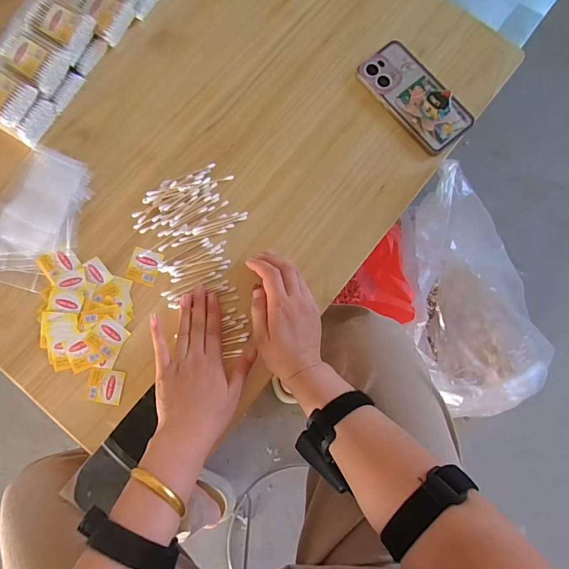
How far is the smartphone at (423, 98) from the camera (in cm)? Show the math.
Edge pixels: (374, 53), (457, 140)
Physical size parallel to the image plane ≈ 16.3 cm
Apparent size = √((457 - 374)² + (140 - 53)²) = 120 px
Focal length ≈ 370 px
Depth = focal length × physical size / apparent size = 370 × 16.3 / 120 = 50.3 cm
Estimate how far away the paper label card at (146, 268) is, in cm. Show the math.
Edge pixels: (149, 250), (139, 284)
Physical size parallel to the image plane ≈ 4.6 cm
Apparent size = √((149 - 139)² + (284 - 250)²) = 35 px
Depth = focal length × physical size / apparent size = 370 × 4.6 / 35 = 48.6 cm
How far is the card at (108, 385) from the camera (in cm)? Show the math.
Edge pixels: (86, 387), (123, 387)
Physical size parallel to the image plane ≈ 4.5 cm
Apparent size = 123 - 86 = 37 px
Depth = focal length × physical size / apparent size = 370 × 4.5 / 37 = 45.0 cm
